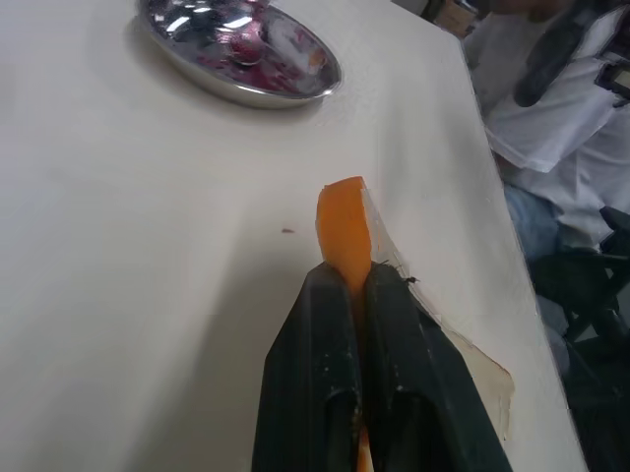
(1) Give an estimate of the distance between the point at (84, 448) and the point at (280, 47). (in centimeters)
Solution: ~28.6 cm
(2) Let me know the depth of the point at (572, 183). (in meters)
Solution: About 0.871 m.
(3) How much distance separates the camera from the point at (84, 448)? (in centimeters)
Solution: It's roughly 10.8 cm from the lens.
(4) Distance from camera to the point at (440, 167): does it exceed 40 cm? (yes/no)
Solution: no
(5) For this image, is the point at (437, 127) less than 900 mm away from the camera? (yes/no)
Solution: yes
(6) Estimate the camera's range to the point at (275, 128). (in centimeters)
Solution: Maybe 25.4 cm.
